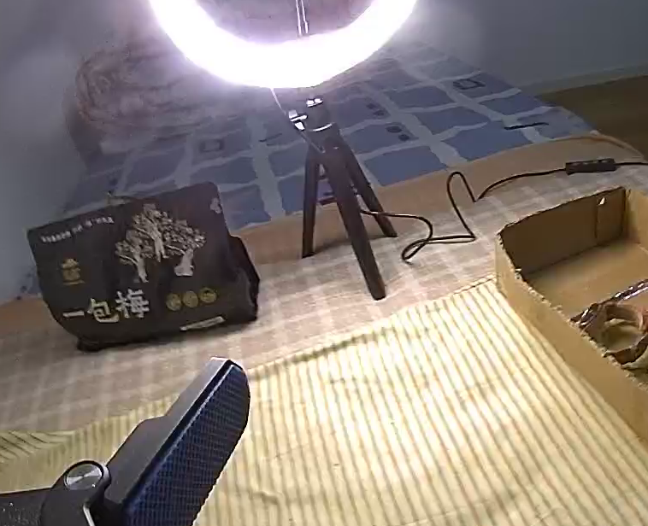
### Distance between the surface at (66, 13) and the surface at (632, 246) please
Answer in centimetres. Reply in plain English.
Looks like 141.3 centimetres.

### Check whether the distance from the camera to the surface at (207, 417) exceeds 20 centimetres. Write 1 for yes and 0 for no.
0

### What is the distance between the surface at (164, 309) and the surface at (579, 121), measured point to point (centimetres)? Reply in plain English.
~73.0 centimetres

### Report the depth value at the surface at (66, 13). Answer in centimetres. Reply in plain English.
Maybe 119.0 centimetres.

